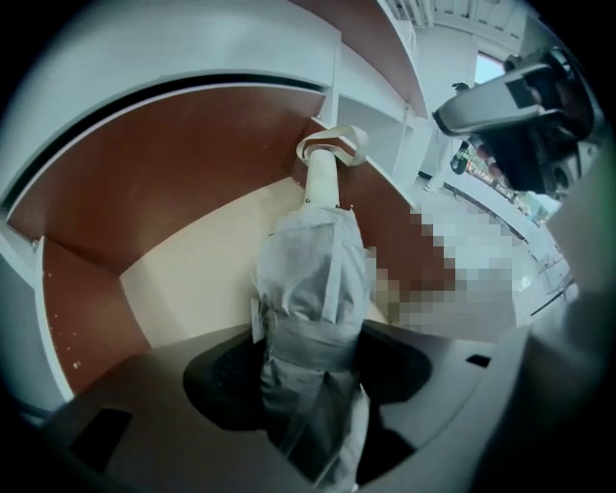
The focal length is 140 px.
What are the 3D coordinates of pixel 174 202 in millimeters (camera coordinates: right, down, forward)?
(-129, -42, 109)

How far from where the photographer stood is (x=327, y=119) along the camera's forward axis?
152mm

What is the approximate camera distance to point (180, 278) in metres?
0.121

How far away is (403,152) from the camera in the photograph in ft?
1.645

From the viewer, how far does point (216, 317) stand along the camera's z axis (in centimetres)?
12.1

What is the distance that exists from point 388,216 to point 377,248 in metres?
0.051

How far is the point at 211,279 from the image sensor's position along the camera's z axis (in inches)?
5.24

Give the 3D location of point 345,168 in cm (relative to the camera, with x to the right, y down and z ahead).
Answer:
(4.6, -9.7, 16.4)

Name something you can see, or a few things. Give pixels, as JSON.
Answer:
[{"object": "folded umbrella", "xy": [314, 280]}]

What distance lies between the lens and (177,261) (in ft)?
0.412

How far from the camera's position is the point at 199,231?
14.7 cm

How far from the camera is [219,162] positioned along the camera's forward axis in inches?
4.64

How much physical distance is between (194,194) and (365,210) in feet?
0.654

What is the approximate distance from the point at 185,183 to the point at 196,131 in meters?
0.050

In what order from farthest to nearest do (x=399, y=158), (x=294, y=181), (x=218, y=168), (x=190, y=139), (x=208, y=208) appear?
(x=399, y=158) > (x=294, y=181) > (x=208, y=208) > (x=218, y=168) > (x=190, y=139)

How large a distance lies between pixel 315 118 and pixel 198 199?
0.170m

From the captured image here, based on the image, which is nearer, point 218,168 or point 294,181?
point 218,168

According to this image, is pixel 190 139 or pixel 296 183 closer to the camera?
pixel 190 139
